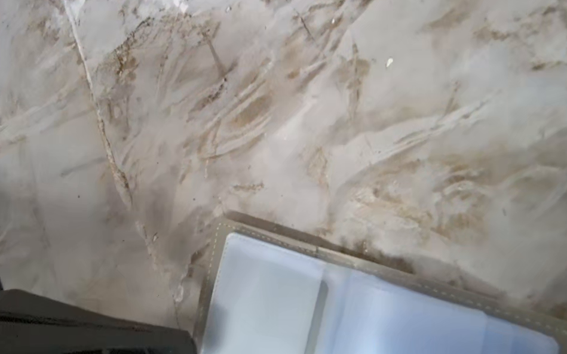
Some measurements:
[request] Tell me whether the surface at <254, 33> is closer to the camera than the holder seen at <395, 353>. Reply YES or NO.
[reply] NO.
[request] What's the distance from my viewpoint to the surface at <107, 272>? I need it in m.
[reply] 0.252 metres.
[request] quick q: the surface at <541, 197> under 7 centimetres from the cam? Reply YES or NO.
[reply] NO.
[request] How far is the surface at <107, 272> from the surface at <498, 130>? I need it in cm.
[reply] 22.7 centimetres.
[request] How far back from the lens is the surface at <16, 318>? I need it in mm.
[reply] 157 millimetres.
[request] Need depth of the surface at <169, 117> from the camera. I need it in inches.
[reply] 9.6 inches.
